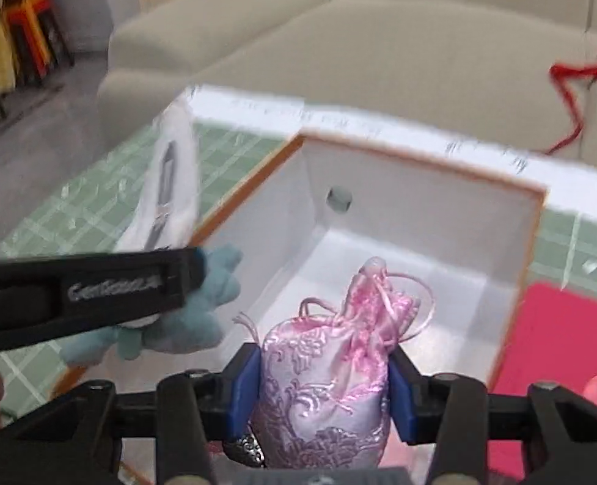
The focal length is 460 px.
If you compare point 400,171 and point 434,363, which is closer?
point 434,363

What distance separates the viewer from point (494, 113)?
0.598 metres

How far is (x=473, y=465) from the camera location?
0.213 feet

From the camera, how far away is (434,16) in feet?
2.955

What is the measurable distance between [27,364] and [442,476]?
0.445 m

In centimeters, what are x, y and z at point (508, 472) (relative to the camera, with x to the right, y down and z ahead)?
(9.2, 10.2, 16.9)

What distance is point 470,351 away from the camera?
0.336 metres

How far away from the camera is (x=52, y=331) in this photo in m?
0.106

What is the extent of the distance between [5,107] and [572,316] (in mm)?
2787

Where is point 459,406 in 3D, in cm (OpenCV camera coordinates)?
(3.3, 3.4, 8.7)

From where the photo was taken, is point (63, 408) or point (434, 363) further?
point (434, 363)

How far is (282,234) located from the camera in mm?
404

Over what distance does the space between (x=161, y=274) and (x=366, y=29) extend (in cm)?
89.9

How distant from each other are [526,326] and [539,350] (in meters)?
0.016

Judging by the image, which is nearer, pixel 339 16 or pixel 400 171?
pixel 400 171

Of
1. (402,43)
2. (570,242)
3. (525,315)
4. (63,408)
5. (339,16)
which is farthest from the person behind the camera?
(339,16)

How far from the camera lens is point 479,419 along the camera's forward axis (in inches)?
3.16

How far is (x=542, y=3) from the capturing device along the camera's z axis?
889mm

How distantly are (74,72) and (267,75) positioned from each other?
6.836 ft

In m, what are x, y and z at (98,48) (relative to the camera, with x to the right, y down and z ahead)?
(-1.159, -1.107, 2.276)

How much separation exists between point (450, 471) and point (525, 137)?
0.598 metres

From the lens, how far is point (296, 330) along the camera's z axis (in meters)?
0.135

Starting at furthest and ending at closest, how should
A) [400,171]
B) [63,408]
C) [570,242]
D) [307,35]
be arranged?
[307,35]
[570,242]
[400,171]
[63,408]
